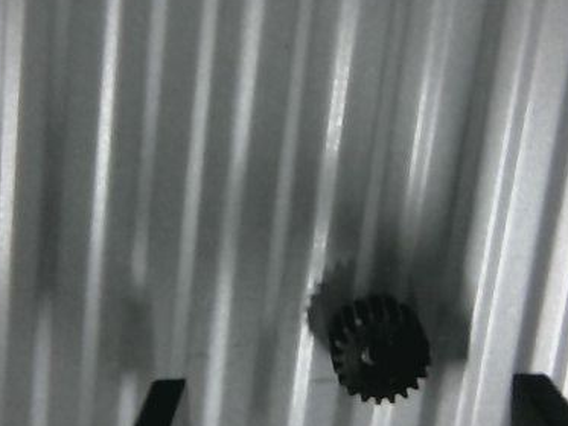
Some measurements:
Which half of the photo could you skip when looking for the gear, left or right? Left
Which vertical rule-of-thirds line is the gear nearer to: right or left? Right
